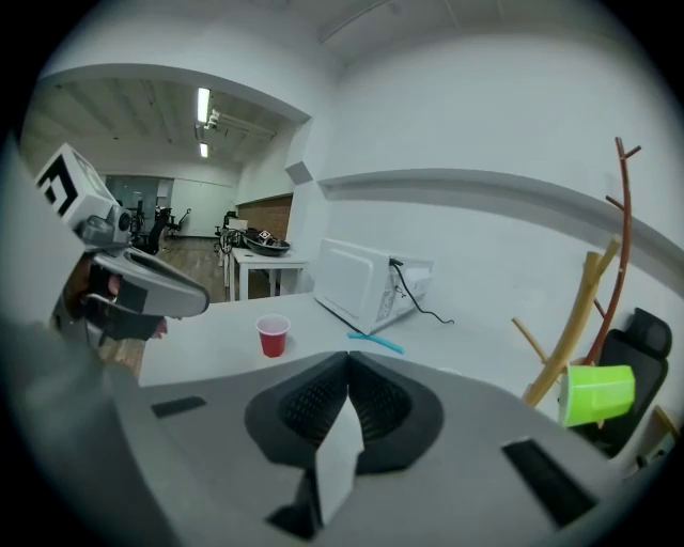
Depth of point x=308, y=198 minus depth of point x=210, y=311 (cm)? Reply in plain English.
by 104.2 cm
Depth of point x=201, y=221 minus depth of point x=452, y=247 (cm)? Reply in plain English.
by 325.0 cm
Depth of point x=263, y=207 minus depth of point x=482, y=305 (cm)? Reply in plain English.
by 227.5 cm
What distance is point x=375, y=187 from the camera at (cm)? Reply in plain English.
Depth: 113.8 cm.
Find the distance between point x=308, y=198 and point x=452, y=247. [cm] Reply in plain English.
Around 128.4 cm, point to point.
